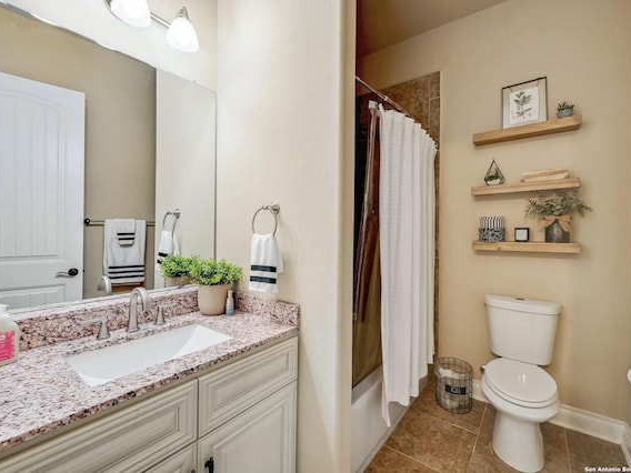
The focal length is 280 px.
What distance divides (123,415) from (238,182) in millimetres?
1074

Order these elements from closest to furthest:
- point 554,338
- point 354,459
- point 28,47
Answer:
point 28,47 < point 354,459 < point 554,338

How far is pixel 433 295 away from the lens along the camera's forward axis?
7.09ft

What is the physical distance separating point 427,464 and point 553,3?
9.64 feet

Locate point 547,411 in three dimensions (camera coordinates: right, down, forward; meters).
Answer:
(1.15, 0.86, 1.36)

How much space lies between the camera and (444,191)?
7.35 feet

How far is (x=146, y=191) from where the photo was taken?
1380mm

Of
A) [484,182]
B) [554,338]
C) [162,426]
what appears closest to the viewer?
[162,426]

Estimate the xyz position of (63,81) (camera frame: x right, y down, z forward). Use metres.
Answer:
(-0.98, -0.60, 1.13)

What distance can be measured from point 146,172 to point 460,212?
209 cm

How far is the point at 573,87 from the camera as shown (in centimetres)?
175

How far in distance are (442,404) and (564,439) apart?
68 cm

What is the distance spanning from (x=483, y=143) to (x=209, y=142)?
74.0 inches

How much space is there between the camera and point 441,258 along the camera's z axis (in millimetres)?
2264

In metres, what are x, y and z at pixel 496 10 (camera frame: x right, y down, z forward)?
(1.31, -1.64, 2.01)

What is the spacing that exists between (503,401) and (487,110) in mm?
1914

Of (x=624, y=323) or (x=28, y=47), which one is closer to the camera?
(x=28, y=47)

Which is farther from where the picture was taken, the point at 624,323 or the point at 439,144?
the point at 439,144

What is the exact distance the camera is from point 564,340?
1774 mm

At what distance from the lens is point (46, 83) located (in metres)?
1.09

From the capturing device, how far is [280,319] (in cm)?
130

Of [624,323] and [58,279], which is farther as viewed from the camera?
[624,323]

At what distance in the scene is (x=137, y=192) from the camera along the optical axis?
1.35m
